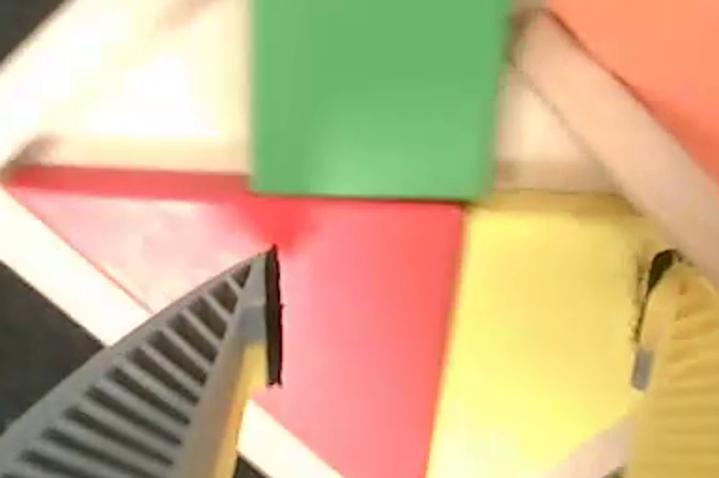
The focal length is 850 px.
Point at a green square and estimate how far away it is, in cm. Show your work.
Pixel: (380, 49)
Edges: (255, 72), (497, 79)
Apparent size = sqrt((497 - 255)^2 + (79 - 72)^2) = 242 px
Physical size ≈ 3.2 cm
Distance = focal length * physical size / apparent size = 850 * 3.2 / 242 = 11.2 cm
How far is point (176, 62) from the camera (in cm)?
11.8
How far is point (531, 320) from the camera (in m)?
0.132
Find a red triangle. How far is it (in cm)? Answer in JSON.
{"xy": [370, 267], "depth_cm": 12.7}
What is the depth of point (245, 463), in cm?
14.8
